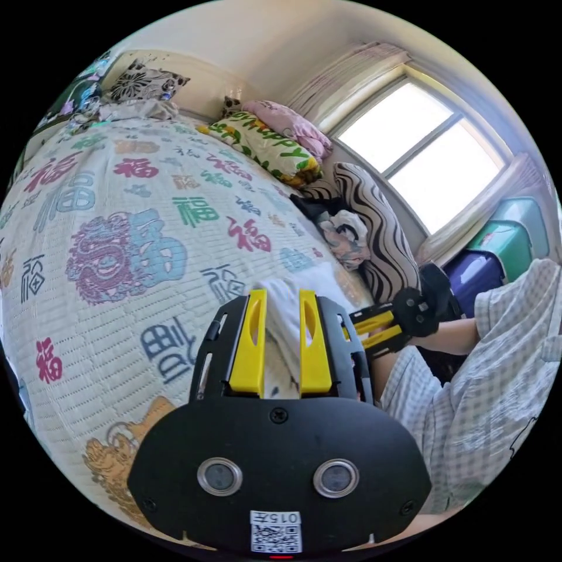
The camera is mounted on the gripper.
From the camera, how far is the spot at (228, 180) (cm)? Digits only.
47.0

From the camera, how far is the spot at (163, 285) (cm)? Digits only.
18.8

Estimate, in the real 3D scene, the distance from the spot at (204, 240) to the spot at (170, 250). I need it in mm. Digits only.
71

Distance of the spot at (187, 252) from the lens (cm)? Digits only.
24.3

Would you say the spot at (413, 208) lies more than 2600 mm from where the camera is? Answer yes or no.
No.

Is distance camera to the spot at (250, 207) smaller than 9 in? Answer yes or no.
No.

